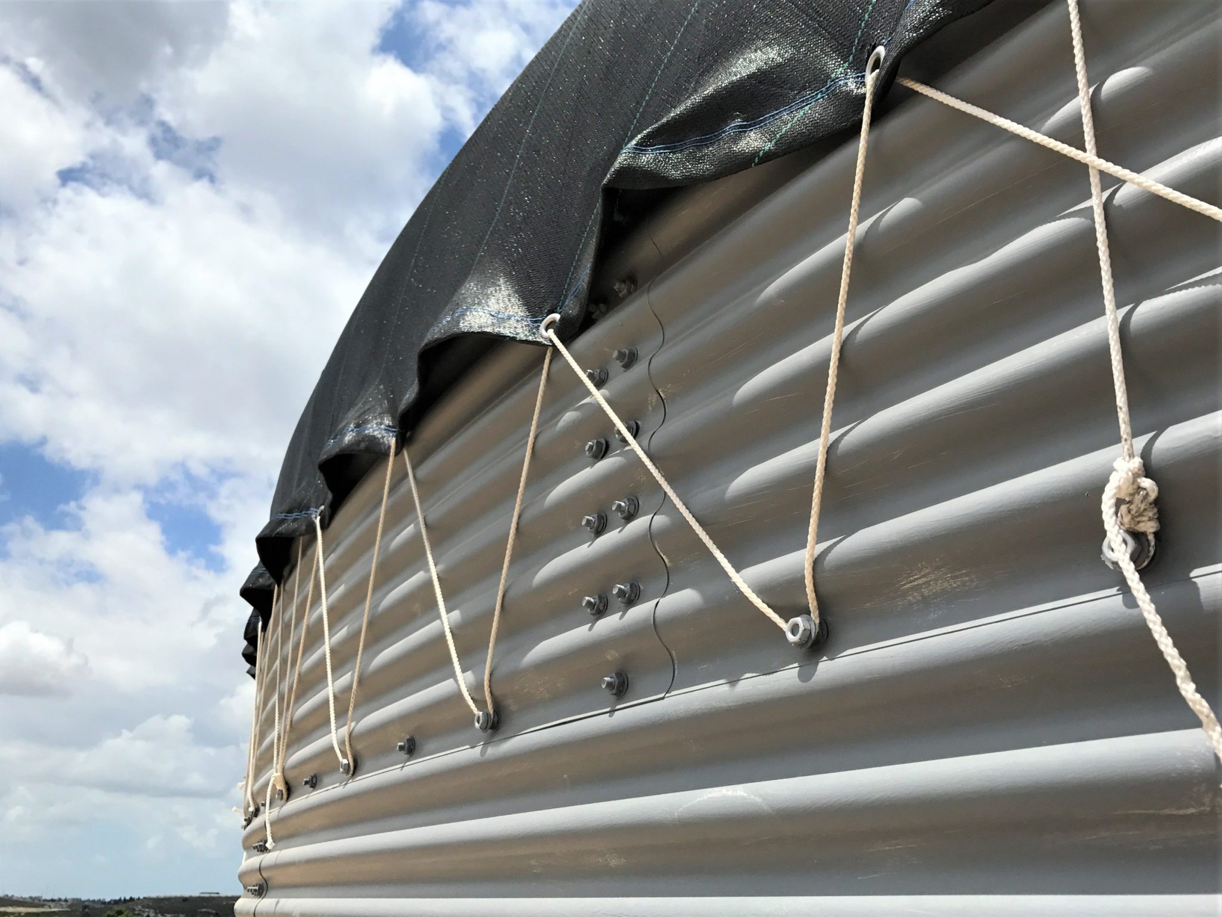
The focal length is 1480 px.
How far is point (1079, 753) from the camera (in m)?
0.95
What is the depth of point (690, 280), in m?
1.34
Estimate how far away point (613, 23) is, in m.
1.49
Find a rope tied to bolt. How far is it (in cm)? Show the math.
Pixel: (512, 538)
Endpoints: (479, 725), (549, 348)
Size in the image = √((549 - 479)² + (725 - 348)²) = 383 px
Physical size ≈ 38.9 cm
Distance = focal length × physical size / size in the image = 1480 × 38.9 / 383 = 150.3 cm
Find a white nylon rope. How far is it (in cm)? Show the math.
Pixel: (837, 336)
Endpoints: (812, 615), (876, 53)
Size in the image = √((876 - 812)² + (615 - 53)²) = 566 px
Physical size ≈ 43.2 cm
Distance = focal length × physical size / size in the image = 1480 × 43.2 / 566 = 113.0 cm
